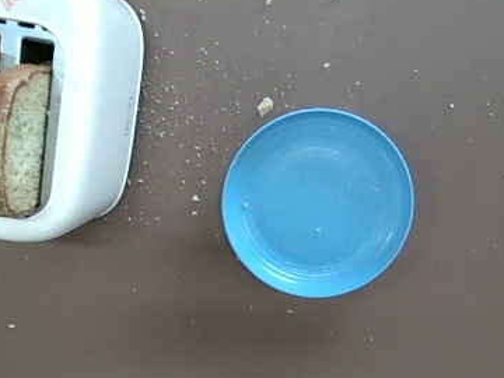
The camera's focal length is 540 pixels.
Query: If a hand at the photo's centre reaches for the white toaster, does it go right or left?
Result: left
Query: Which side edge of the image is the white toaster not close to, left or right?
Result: right
